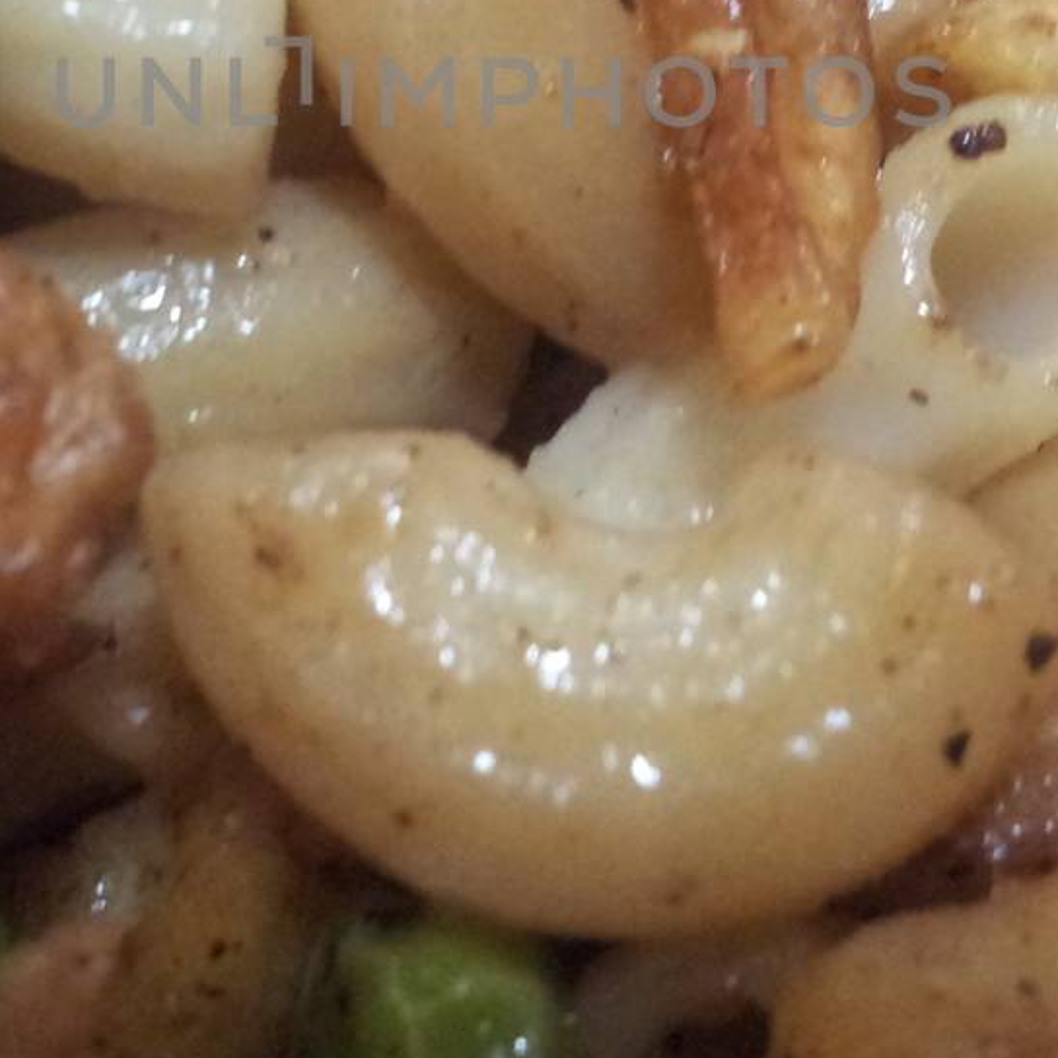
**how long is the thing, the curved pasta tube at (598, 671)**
0.021 m

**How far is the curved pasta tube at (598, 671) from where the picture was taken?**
0.102 m

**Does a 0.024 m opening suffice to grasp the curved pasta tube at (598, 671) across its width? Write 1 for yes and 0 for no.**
1

